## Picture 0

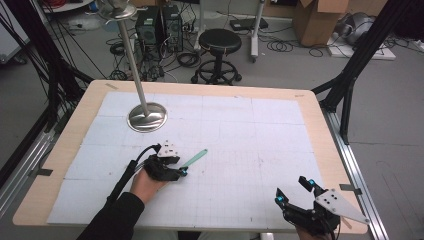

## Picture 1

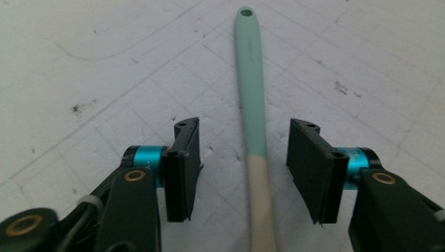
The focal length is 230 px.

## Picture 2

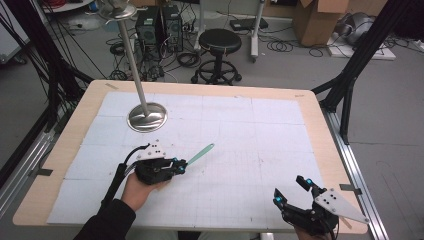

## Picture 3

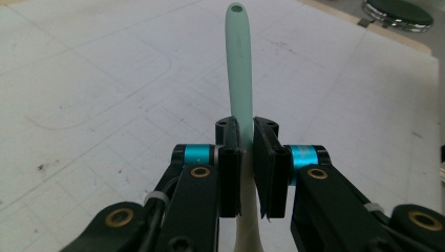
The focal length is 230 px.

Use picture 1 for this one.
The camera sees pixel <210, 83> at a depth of 13.3 cm.
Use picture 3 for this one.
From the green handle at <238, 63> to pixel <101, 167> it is 12.6 cm.
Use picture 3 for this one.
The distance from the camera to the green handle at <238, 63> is 11.8 cm.
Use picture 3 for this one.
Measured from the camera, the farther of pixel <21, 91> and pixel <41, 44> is pixel <41, 44>.
